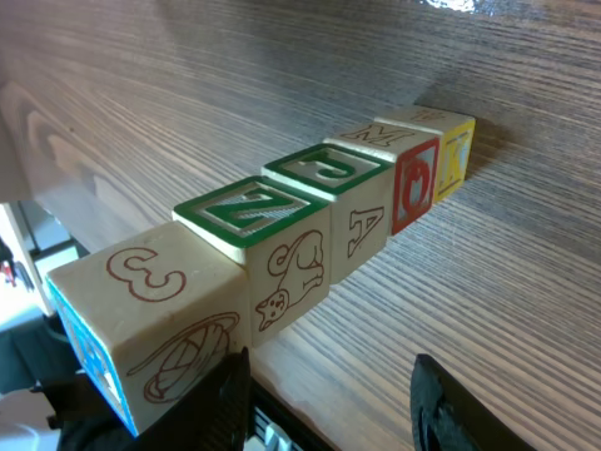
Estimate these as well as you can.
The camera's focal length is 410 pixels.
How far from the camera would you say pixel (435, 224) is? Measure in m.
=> Pixel (435, 224) sits about 0.190 m away.
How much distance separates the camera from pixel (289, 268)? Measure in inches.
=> Roughly 3.9 in.
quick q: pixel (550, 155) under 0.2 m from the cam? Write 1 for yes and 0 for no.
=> 1
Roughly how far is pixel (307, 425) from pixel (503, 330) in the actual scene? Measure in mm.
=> It comes to 240 mm.
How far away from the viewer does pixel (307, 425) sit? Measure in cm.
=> Roughly 36.6 cm from the viewpoint.
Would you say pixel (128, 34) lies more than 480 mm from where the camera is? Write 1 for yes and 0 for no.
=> 0
